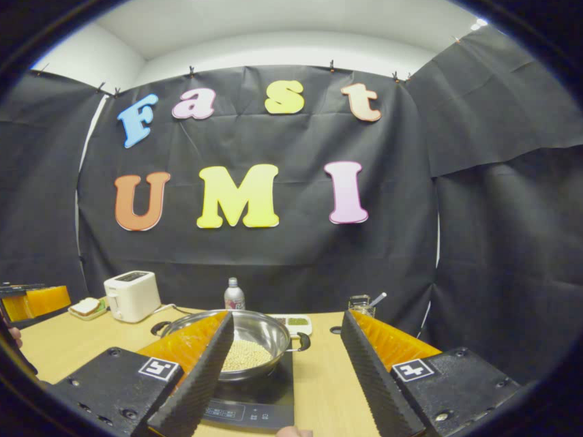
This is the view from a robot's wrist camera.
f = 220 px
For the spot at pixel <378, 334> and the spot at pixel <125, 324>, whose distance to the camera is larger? The spot at pixel <125, 324>
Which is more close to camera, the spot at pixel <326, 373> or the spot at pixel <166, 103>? The spot at pixel <326, 373>
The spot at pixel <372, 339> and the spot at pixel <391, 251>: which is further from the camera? The spot at pixel <391, 251>
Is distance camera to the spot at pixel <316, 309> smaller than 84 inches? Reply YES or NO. YES
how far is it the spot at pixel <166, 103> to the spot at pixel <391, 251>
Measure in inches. 58.4 inches
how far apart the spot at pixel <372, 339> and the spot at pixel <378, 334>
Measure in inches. 0.2 inches
